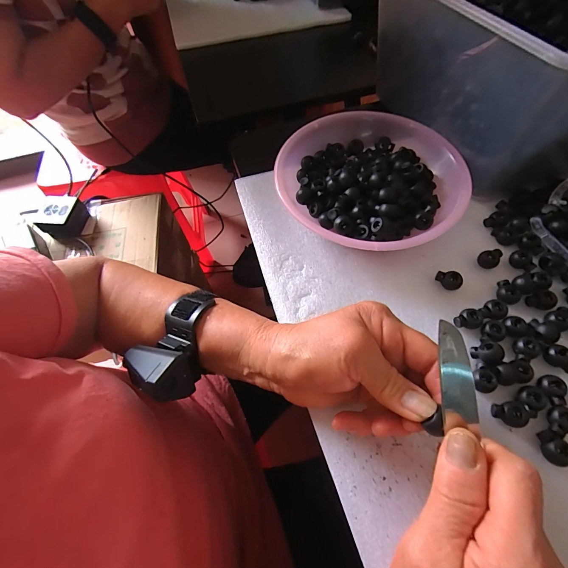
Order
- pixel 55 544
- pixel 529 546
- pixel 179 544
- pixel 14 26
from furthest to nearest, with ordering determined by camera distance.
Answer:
pixel 14 26 → pixel 179 544 → pixel 55 544 → pixel 529 546

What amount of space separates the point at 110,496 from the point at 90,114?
0.73 meters

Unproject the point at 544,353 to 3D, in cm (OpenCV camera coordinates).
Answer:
(21.3, 5.7, 24.9)

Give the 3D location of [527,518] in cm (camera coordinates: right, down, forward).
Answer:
(10.9, 10.5, 13.7)

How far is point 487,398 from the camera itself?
0.783ft

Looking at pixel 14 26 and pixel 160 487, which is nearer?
pixel 160 487

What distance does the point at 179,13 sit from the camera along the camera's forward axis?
0.59 meters

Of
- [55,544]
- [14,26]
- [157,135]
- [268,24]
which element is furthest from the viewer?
[157,135]

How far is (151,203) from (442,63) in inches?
23.99

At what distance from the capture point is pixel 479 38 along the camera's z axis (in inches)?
10.12

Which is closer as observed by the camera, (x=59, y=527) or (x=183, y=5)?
(x=59, y=527)

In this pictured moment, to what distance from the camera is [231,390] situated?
42.9 centimetres

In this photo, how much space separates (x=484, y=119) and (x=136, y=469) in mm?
403

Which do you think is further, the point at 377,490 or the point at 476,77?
the point at 476,77

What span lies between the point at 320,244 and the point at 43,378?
0.25m

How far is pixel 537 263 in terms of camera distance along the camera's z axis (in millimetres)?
288

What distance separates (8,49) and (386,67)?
54.0cm

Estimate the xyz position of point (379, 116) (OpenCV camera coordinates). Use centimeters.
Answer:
(11.1, -19.4, 35.3)

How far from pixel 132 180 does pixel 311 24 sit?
1.826 feet

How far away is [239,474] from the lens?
1.157 feet

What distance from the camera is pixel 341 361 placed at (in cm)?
18.4

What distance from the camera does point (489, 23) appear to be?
0.784 ft

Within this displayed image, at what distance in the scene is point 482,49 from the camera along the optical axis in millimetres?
259
